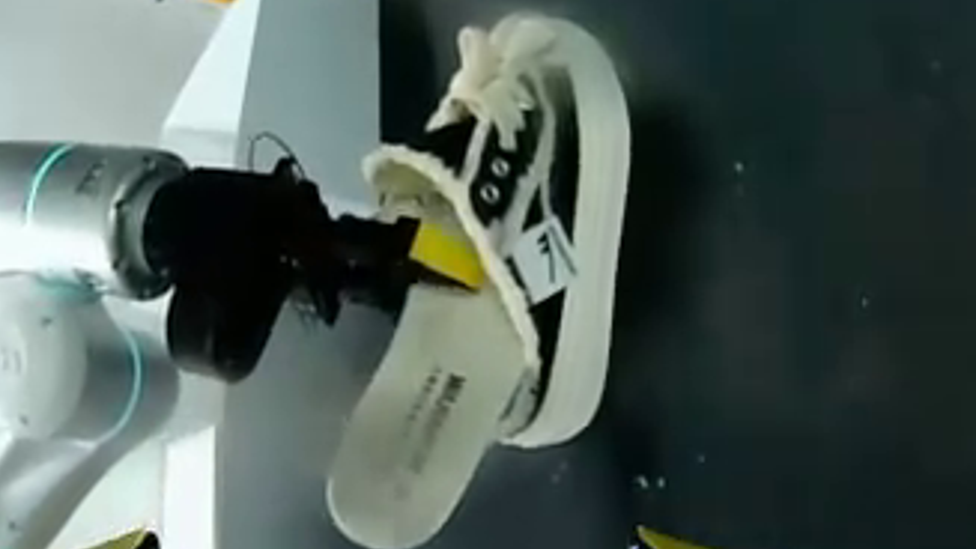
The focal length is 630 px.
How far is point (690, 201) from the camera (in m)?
0.294
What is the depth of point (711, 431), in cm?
26.4
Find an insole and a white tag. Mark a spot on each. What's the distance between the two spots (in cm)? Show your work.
Insole: pixel (416, 437), depth ~ 29.2 cm
White tag: pixel (544, 258), depth ~ 30.1 cm
Offset across the image ~ 10.5 cm
Depth offset = 30.1 - 29.2 = 0.9 cm
Distance = sqrt(offset across the image**2 + depth offset**2) = sqrt(10.5**2 + 0.9**2) = 10.5 cm
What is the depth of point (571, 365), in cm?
30.5
